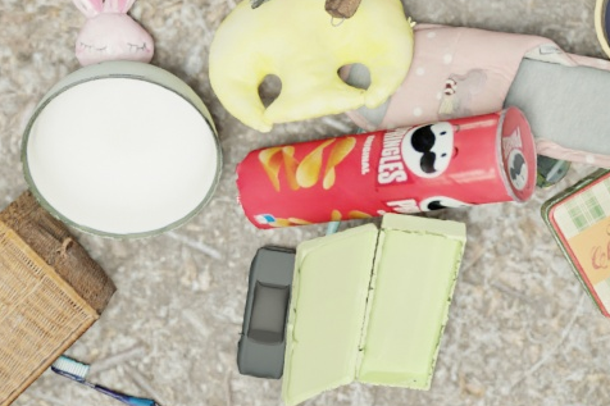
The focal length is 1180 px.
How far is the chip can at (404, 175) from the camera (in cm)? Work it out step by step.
Edge pixels: (238, 189), (536, 152)
Physical size parallel to the image plane ~ 23.4 cm
Apparent size = sqrt((536 - 238)**2 + (189 - 152)**2) = 300 px
Depth = focal length * physical size / apparent size = 1180 * 23.4 / 300 = 92.0 cm
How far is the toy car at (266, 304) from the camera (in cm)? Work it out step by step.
Edge pixels: (272, 244), (258, 378)
Physical size parallel to the image plane ~ 11.2 cm
Apparent size = sqrt((272 - 258)**2 + (378 - 244)**2) = 135 px
Depth = focal length * physical size / apparent size = 1180 * 11.2 / 135 = 97.9 cm
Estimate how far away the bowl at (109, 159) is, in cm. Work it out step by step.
Edge pixels: (21, 149), (221, 149)
Physical size parallel to the image plane ~ 16.0 cm
Apparent size = 221 - 21 = 200 px
Depth = focal length * physical size / apparent size = 1180 * 16.0 / 200 = 94.4 cm
